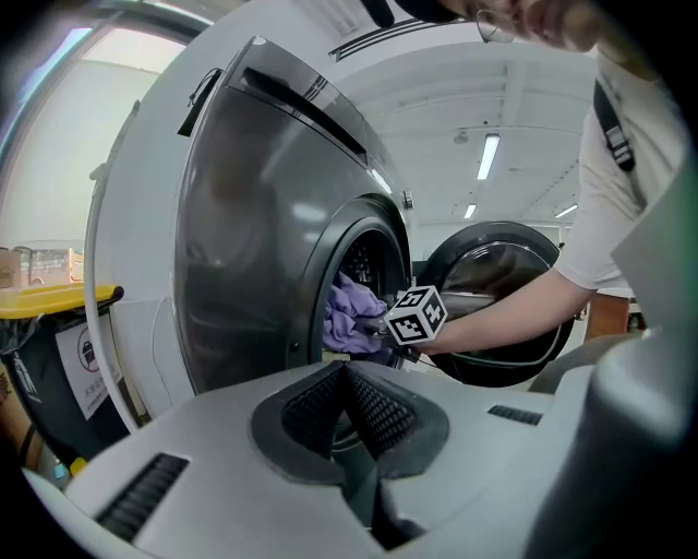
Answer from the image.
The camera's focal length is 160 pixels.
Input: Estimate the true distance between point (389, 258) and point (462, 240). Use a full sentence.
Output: Measured in 3D, the distance from point (389, 258) to point (462, 240) is 8.7 in.
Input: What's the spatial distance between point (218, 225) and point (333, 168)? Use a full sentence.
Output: Taking depth into account, point (218, 225) and point (333, 168) are 5.0 in apart.
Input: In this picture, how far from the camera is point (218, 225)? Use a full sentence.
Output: The camera sees point (218, 225) at a depth of 3.3 in.
